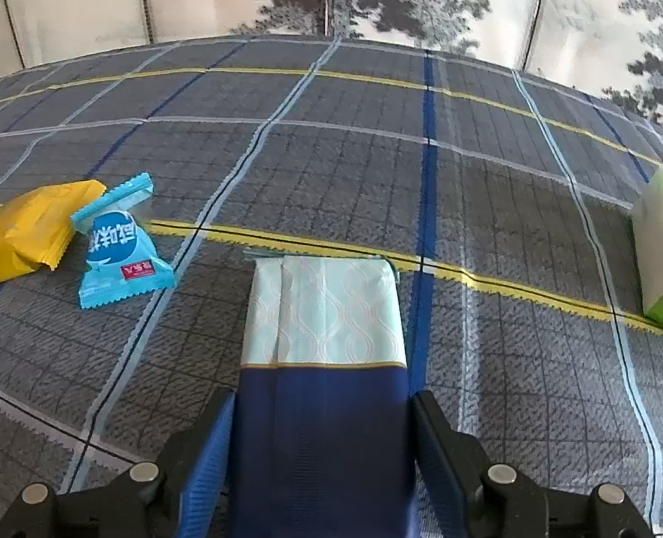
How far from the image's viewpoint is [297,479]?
0.301 ft

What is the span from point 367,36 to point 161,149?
2.444ft

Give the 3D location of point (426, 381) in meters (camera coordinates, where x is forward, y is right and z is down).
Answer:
(0.129, 0.033, 0.039)

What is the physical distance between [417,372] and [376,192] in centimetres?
10.2

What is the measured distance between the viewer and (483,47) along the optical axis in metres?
0.774

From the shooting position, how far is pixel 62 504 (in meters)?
0.058

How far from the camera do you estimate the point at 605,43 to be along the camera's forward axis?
25.98 inches

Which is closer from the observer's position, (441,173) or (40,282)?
(40,282)

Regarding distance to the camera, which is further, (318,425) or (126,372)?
(126,372)

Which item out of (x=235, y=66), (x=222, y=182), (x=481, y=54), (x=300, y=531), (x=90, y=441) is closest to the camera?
(x=300, y=531)

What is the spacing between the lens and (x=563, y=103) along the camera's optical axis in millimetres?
331

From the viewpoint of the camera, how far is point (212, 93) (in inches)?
11.33

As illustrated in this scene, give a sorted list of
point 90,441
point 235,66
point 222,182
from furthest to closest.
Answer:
point 235,66
point 222,182
point 90,441

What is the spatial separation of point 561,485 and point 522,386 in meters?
0.041

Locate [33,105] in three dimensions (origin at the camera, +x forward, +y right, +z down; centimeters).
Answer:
(31.9, -33.6, -19.5)

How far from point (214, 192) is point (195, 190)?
0.45 inches

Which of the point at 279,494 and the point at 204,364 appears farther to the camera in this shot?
the point at 204,364

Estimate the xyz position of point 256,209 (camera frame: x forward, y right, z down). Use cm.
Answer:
(18.7, -3.7, -2.9)

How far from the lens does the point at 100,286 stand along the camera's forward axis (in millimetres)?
142

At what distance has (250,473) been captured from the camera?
0.093 meters

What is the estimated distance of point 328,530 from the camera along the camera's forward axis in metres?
0.083

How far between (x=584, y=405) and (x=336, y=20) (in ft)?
2.914

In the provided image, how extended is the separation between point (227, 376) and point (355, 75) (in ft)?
0.941
